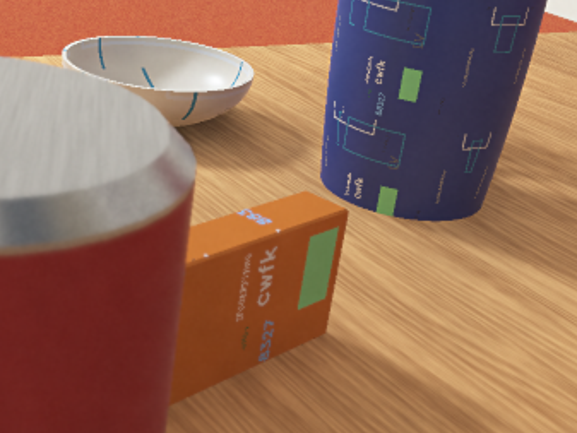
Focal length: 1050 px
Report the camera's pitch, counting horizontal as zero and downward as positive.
23°
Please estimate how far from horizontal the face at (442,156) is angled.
86°
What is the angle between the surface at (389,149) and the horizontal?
86°
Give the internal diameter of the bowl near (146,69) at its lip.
9 cm
